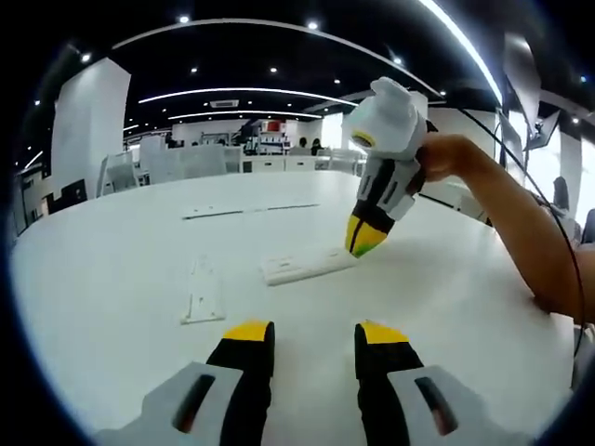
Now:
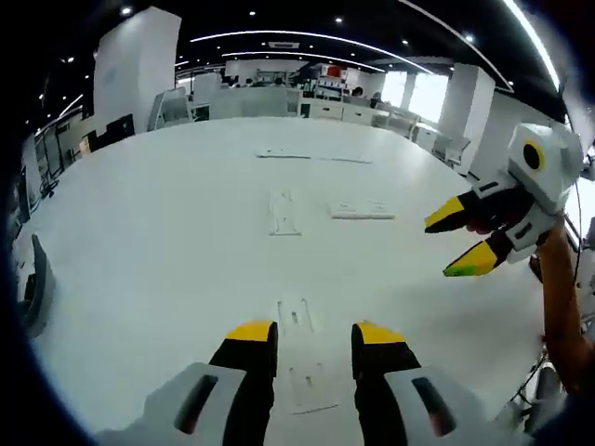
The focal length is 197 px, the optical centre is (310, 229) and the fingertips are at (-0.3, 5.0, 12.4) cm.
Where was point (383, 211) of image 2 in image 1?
[336, 260]
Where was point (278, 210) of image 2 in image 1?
[193, 288]
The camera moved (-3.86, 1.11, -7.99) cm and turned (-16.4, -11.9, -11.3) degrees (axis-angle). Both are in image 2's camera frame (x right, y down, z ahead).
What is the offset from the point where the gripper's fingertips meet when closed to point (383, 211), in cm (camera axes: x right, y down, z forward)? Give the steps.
Match in image 1: (336, 260)
Lens distortion: small
Without the rotation = (336, 260) rotated by (16.4, 11.9, 11.3) degrees = (378, 212)
Shift in x = 378 - 383 = -5 px, too small to triangulate
Estimated depth ≈ 30.7 cm
Right of the camera ≈ 12.0 cm
Down from the camera ≈ -3.1 cm
From the fingertips = (right, down, depth) - fingertips = (12.0, -3.1, 30.7) - (-0.3, 5.0, 12.4) = (12.3, -8.1, 18.3) cm
Between the fingers? no
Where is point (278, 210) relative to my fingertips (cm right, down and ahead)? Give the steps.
Match in image 1: (193, 288)
Lens distortion: too large to triangulate
Estimated depth ≈ 27.9 cm
Right of the camera = (x - centre x) × depth / focal length = (278 - 310) × 27.9 / 197 = -4.5 cm
Down from the camera = (y - centre y) × depth / focal length = (210 - 229) × 27.9 / 197 = -2.7 cm
From the fingertips = (right, down, depth) - fingertips = (-4.5, -2.7, 27.9) - (-0.3, 5.0, 12.4) = (-4.2, -7.7, 15.5) cm
Between the fingers? no
